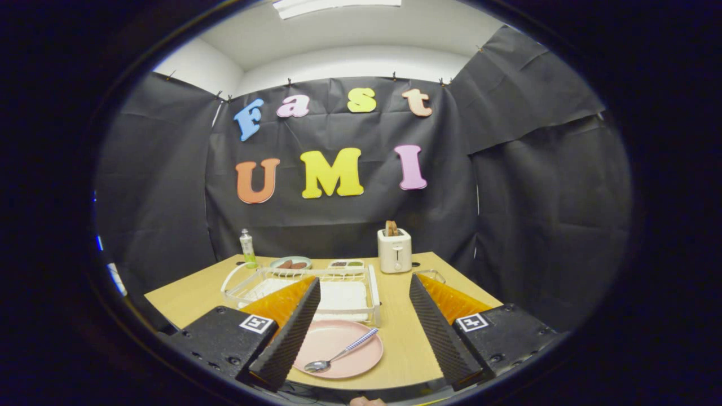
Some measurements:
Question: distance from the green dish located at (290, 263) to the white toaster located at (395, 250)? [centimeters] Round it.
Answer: 50 centimeters

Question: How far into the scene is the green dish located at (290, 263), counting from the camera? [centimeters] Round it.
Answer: 78 centimeters

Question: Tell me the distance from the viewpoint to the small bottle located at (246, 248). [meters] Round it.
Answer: 0.68 meters

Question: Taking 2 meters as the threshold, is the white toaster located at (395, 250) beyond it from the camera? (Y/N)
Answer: N

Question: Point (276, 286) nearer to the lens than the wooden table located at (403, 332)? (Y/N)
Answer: N

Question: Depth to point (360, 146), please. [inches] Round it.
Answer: 39 inches

